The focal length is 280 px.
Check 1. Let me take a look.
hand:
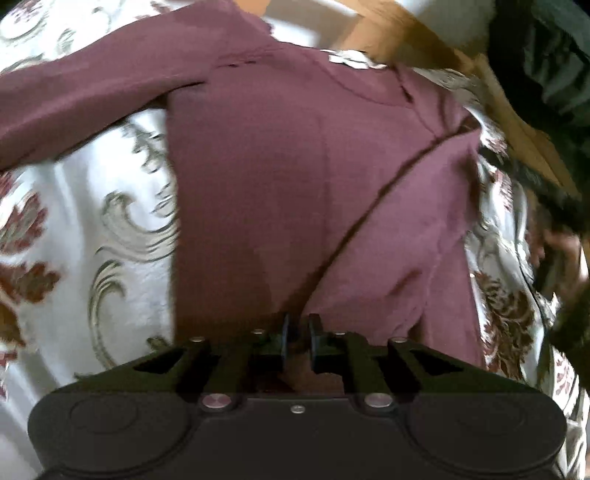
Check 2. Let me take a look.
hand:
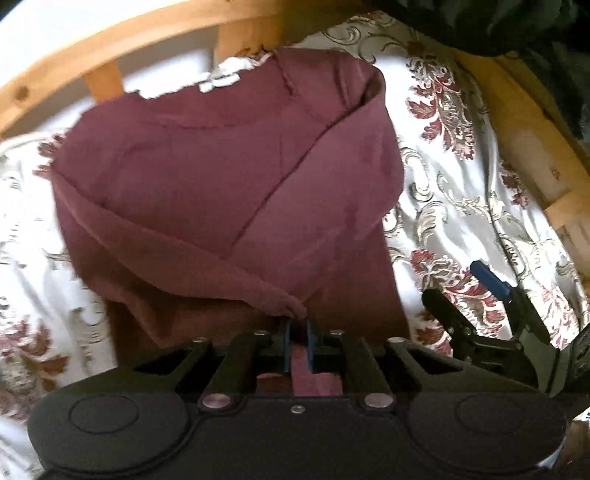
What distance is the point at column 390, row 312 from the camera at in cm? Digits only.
30.7
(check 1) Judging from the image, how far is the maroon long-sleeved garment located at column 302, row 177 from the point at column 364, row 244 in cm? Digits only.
6.7
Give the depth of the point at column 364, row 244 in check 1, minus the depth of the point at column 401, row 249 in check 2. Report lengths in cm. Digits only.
-13.9
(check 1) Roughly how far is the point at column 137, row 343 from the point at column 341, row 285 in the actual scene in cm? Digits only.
13.3
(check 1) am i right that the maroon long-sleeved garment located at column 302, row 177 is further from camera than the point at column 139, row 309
yes
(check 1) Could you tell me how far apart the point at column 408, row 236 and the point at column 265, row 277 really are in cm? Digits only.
13.8
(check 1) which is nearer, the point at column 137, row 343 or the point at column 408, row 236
point at column 137, row 343
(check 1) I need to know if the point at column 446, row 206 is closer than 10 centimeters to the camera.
no
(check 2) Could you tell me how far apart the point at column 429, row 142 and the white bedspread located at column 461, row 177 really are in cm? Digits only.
8.0
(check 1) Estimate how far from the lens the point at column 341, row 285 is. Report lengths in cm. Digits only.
18.5
